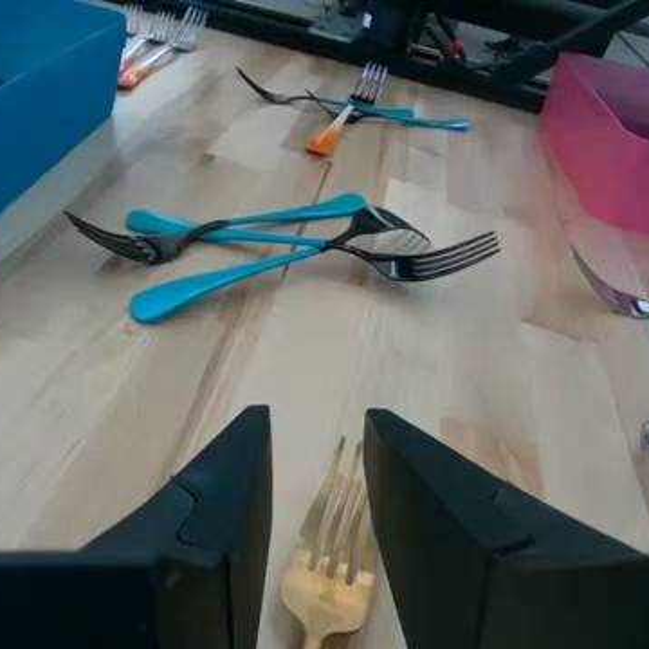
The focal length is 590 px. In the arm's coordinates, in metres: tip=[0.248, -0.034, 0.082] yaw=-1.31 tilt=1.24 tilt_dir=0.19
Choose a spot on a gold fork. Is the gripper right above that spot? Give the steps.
Gold fork: at (325, 559)
Spot straight below the gripper: (235, 647)
Gap right in the image ≈ 0.029 m
Gap up in the image ≈ 0.030 m
Image right, in the arm's axes = (cos(yaw), sin(yaw)) = (cos(-1.31), sin(-1.31)) = (0.258, -0.966)
Image up, in the arm's axes = (-sin(yaw), cos(yaw)) = (0.966, 0.258)
Move = gap right * image right + gap up * image up = 0.029 * (0.258, -0.966) + 0.030 * (0.966, 0.258) = (0.036, -0.020) m
Target = tip + move = (0.248, -0.034) + (0.036, -0.020) = (0.284, -0.054) m
Length of the move = sqrt(0.036^2 + (-0.020)^2) = 0.041 m
Lined up (within 0.02 m)? 0.041 >= 0.02, so no
